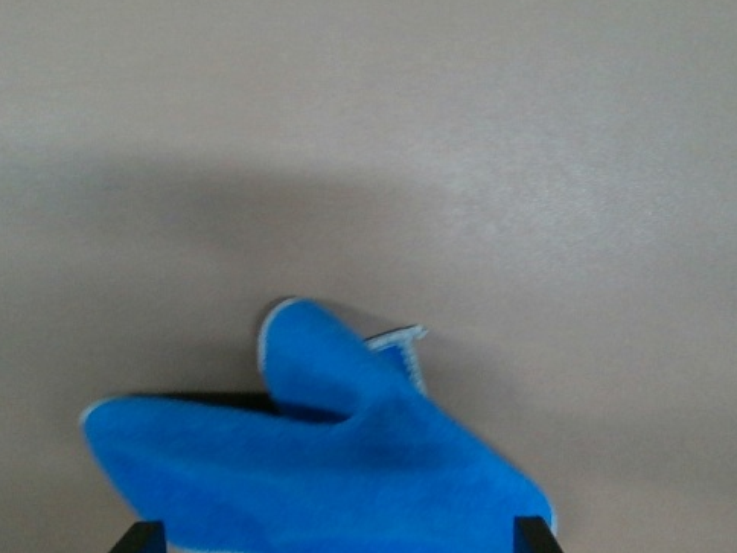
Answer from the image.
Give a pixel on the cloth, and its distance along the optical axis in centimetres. (331, 477), 25.7 centimeters
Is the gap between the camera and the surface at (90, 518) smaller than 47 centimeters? yes
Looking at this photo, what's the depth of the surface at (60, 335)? 28.0 centimeters
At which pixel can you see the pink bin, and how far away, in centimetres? no pink bin in view
